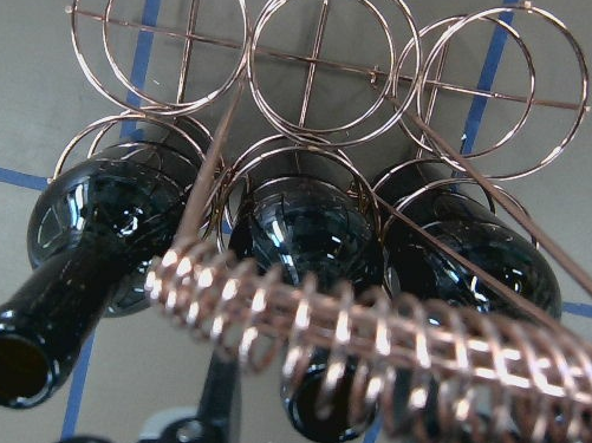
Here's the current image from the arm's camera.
Are the gripper and the wine bottle @ 106,216 aligned to within 4 cm? Answer in JSON. Answer: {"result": false}
Quick check: fingertips to the wine bottle @ 106,216, along the approach axis, how far? Give it in cm. Answer in JSON. Answer: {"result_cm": 6.1}
